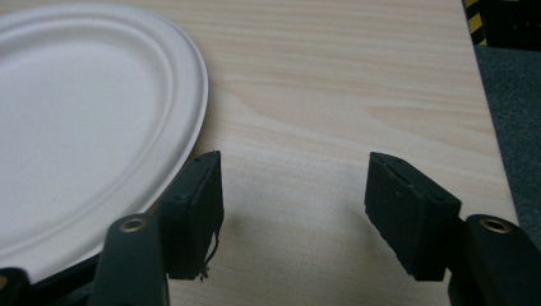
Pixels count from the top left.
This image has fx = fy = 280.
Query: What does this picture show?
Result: An open black gripper is over a light wooden table, with a white plate on the left and a dark carpeted floor visible at the right.
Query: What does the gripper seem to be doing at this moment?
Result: Hovering open, holding nothing
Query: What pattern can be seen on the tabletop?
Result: Wood grain
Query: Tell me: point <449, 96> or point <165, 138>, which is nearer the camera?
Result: point <165, 138>
